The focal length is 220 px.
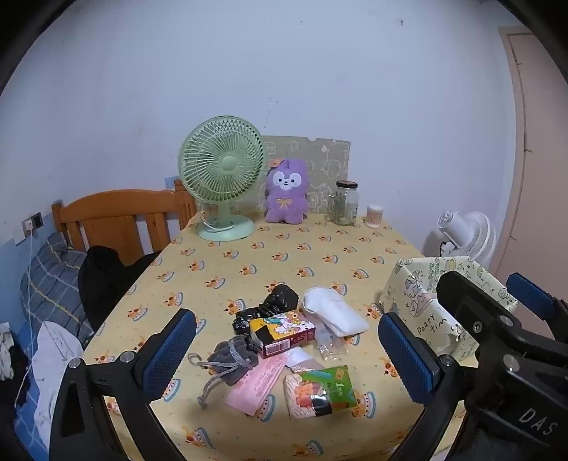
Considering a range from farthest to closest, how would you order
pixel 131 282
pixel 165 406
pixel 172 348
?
pixel 131 282
pixel 165 406
pixel 172 348

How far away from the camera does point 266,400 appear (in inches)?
7.95

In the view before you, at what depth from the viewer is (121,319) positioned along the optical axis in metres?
0.281

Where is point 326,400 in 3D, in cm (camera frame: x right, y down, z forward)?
(4.0, 15.5, 18.1)

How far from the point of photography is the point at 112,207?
27.89 inches

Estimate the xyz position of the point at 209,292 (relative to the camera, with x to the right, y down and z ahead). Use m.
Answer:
(-0.140, 0.080, 0.376)

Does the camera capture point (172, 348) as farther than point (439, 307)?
No

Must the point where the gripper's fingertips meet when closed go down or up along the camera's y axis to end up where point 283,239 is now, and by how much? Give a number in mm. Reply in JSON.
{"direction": "up", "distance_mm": 57}

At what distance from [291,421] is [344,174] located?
2.447 feet

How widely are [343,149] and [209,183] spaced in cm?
48.8

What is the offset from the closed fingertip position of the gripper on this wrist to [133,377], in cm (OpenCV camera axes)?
(-5.4, 1.1, -7.8)

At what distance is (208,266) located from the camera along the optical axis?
0.455 m

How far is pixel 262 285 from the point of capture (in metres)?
0.404

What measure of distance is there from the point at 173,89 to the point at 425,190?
1.065 metres

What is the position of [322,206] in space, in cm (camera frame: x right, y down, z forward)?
(13.2, -15.2, 79.2)

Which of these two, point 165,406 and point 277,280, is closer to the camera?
point 165,406

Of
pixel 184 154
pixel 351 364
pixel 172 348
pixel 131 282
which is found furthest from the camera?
pixel 131 282

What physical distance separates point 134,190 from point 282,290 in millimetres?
762

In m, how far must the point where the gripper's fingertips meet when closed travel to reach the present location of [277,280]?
0.290

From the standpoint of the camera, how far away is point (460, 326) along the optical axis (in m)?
0.166

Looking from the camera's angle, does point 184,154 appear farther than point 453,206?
No

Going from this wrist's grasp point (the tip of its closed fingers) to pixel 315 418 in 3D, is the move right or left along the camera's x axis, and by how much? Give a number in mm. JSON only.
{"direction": "right", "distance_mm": 32}

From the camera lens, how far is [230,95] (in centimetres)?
59.4

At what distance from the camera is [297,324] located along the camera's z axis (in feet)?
0.868

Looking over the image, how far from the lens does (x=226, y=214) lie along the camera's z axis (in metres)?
0.608

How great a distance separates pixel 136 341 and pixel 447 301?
0.366 metres

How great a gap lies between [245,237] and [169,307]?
31.3 cm
